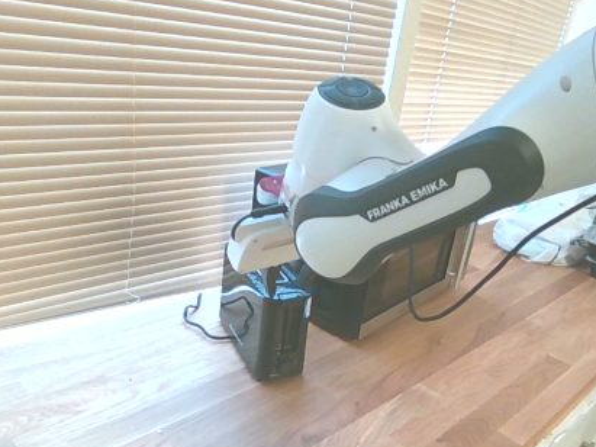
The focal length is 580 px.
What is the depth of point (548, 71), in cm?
41.6
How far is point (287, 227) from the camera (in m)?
0.69
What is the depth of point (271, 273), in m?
0.77
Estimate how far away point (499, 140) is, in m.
0.42
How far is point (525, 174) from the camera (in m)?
0.42
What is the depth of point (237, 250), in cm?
69.1
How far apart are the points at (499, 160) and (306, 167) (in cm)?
25.1
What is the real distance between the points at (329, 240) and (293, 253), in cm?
21.9
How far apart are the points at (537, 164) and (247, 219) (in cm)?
35.1
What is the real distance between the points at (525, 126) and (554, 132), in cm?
2.0
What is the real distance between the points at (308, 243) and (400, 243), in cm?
9.4
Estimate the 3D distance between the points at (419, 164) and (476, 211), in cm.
5.9
